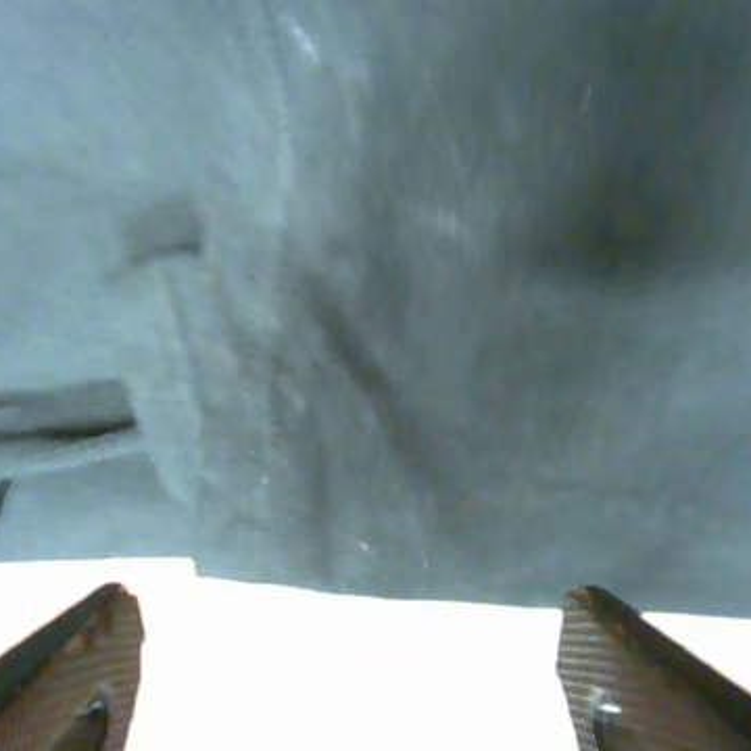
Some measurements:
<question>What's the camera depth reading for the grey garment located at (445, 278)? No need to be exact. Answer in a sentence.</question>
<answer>Looking through the camera, the grey garment located at (445, 278) is about 17 centimetres away.</answer>
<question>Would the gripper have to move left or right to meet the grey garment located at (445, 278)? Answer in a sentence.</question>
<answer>In this image, the grey garment located at (445, 278) sits on the gripper's right.</answer>
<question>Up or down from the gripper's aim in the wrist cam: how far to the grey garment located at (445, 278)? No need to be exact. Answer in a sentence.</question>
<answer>Measured in the wrist cam image, the grey garment located at (445, 278)'s vertical distance from the end effector's aim line is 2 centimetres up.</answer>
